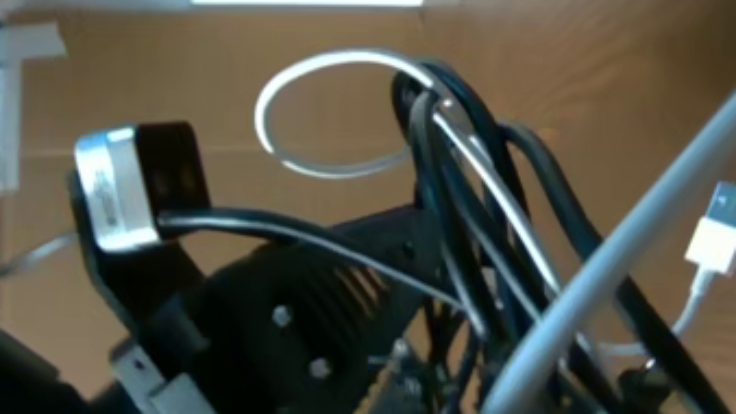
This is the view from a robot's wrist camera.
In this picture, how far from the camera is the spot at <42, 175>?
It's about 40.5 inches away.
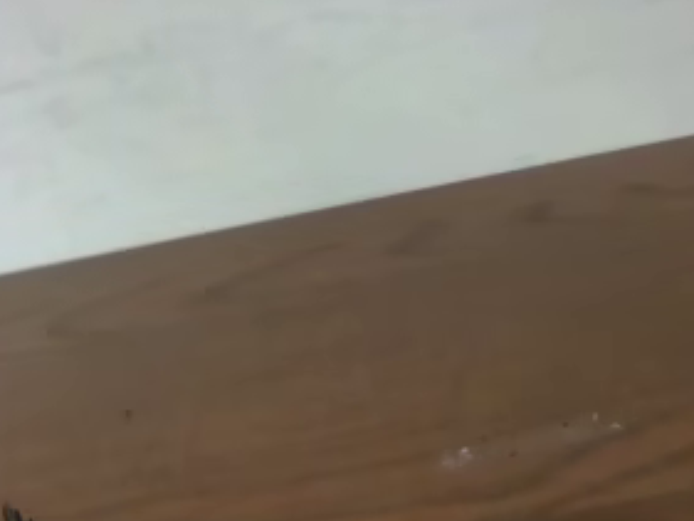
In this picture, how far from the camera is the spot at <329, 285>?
It's about 20.4 inches away.
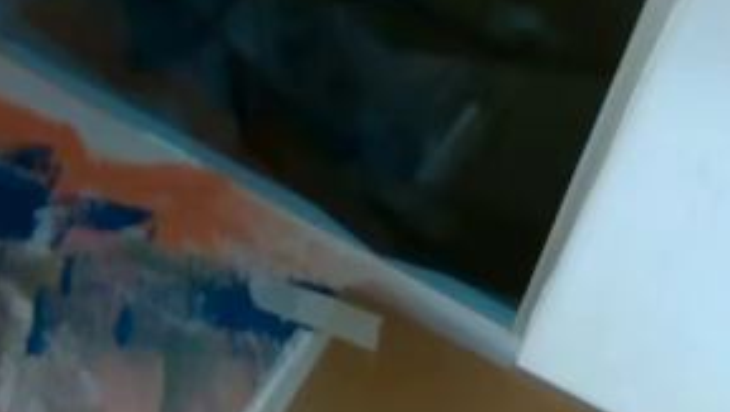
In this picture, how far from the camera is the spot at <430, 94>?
It's about 37.4 inches away.
